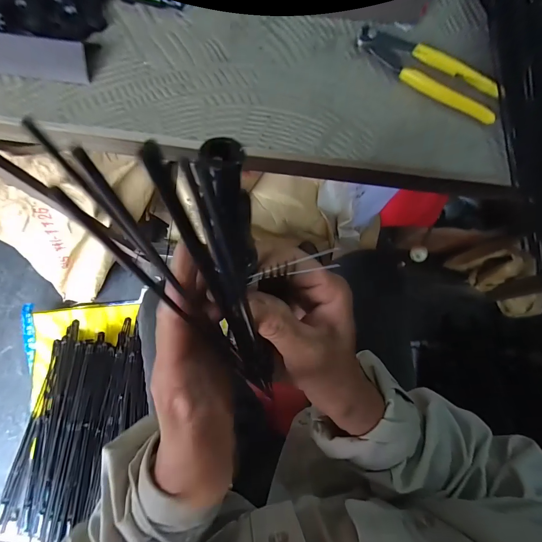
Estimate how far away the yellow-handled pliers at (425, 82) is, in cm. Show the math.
Edge pixels: (356, 44), (496, 114)
Real span across the view ≈ 16.6 cm
Span in the image = sqrt((496 - 356)^2 + (114 - 44)^2) = 157 px
Focal length ≈ 320 px
Distance = focal length * real span / span in the image = 320 * 16.6 / 157 = 33.8 cm
